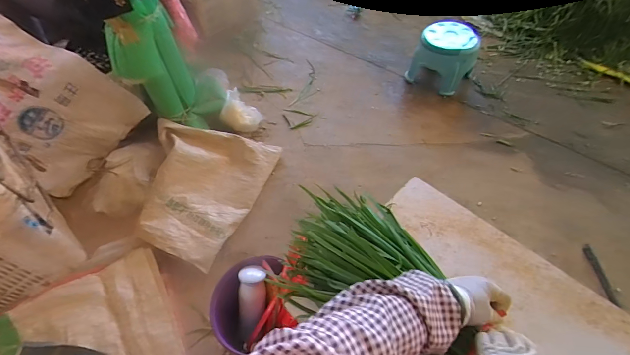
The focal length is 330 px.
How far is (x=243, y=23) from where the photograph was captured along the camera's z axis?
1.756 m

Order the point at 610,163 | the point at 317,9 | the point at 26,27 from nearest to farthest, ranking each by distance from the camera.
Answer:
the point at 610,163 → the point at 26,27 → the point at 317,9

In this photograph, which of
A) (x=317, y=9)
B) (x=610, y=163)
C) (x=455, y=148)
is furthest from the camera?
(x=317, y=9)

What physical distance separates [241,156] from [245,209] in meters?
0.198

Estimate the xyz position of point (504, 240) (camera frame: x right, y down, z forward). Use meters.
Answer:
(0.363, 0.121, 0.623)

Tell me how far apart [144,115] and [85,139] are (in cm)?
20.6

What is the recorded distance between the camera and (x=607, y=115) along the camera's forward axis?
112.6 centimetres

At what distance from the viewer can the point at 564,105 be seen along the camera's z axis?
1.210m

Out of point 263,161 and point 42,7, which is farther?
point 42,7

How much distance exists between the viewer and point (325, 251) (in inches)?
22.71

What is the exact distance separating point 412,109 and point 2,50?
1.414 m

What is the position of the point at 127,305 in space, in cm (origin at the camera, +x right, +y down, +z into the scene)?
(-50.6, 34.5, 87.8)

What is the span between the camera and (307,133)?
1.294 metres

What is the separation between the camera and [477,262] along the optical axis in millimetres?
612

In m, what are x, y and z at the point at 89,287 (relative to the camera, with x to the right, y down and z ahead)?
(-0.626, 0.305, 0.907)

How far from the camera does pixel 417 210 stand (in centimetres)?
68.6

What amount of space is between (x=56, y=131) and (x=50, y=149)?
0.069m

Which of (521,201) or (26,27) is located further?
(26,27)

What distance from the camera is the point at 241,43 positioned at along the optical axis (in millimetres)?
1665

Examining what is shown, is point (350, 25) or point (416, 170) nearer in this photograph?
point (416, 170)

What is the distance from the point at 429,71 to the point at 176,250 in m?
1.174

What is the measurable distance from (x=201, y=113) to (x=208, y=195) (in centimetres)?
34.5

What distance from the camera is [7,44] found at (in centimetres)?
106.3
